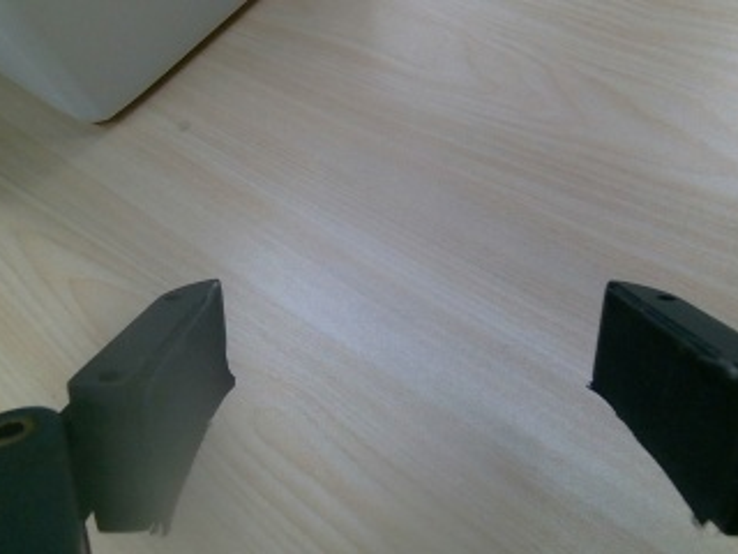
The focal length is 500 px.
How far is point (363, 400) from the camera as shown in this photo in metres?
0.163

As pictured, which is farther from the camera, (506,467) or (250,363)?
(250,363)

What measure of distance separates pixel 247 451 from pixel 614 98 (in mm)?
196

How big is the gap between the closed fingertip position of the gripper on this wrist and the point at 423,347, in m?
0.059

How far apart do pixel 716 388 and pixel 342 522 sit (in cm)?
11.2

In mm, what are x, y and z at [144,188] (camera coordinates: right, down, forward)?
(-96, -38, 213)

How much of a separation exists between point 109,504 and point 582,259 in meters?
0.159

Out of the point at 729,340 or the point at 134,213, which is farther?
the point at 134,213

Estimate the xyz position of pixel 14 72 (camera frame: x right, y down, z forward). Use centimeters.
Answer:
(-16.2, -9.3, 22.6)

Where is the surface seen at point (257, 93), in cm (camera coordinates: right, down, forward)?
(-5.1, -8.4, 23.0)

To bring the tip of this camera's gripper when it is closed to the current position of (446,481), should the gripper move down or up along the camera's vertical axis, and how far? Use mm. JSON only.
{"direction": "down", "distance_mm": 55}

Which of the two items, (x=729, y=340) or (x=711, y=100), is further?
(x=711, y=100)

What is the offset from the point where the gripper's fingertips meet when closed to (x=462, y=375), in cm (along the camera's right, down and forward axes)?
(2.2, 2.5, 5.0)

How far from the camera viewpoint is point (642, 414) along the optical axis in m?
0.088

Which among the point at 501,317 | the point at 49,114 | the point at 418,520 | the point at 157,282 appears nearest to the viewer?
the point at 418,520

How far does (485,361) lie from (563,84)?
0.416ft

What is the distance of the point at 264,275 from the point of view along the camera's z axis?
0.187 meters

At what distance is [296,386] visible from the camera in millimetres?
167

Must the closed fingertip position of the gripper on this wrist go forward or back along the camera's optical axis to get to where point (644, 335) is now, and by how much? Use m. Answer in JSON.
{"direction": "back", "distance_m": 0.027}

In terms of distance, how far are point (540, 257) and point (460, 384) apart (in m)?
0.055

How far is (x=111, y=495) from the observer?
0.068 metres

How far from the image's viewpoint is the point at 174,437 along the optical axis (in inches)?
2.96

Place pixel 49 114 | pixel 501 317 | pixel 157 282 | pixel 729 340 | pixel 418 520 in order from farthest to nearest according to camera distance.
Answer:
1. pixel 49 114
2. pixel 157 282
3. pixel 501 317
4. pixel 418 520
5. pixel 729 340

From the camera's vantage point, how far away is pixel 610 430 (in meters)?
0.150

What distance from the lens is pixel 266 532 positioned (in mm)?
149

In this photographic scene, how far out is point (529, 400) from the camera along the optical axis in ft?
0.515

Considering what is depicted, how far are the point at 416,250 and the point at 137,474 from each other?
0.435ft
